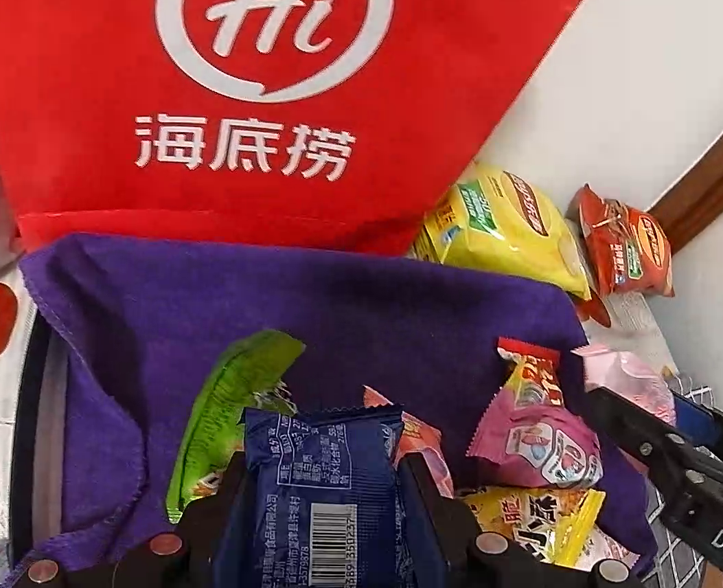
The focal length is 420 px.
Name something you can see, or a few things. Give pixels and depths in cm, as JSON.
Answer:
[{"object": "purple-lined tray", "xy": [266, 303], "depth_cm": 21.8}, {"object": "green wrapper", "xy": [224, 409], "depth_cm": 14.2}, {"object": "yellow wrapper", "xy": [546, 518], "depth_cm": 14.0}, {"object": "red paper bag", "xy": [278, 51], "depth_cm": 13.9}, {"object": "dark blue snack packet", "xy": [323, 511], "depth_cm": 9.9}]

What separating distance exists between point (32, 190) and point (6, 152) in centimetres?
2.6

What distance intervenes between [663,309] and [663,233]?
0.136 metres

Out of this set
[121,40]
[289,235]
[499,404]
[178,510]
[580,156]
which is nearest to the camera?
[121,40]

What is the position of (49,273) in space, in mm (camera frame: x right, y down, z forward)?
(-135, -14, 148)

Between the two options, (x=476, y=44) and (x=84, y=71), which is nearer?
(x=84, y=71)

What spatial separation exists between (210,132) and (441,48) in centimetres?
10.1

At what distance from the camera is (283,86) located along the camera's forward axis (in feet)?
0.500

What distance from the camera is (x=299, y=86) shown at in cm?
15.3

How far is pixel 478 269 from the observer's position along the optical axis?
28.6 centimetres

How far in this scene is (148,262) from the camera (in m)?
0.186

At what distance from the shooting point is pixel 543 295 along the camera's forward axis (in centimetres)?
28.5

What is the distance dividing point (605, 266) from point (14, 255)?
1.654 feet

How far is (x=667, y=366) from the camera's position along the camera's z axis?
0.384 m

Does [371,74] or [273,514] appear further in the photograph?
[371,74]

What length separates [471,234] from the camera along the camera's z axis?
0.277 metres

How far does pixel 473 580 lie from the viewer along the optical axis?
0.065 m

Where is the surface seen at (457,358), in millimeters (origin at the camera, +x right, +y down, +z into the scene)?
(59, 38, 250)
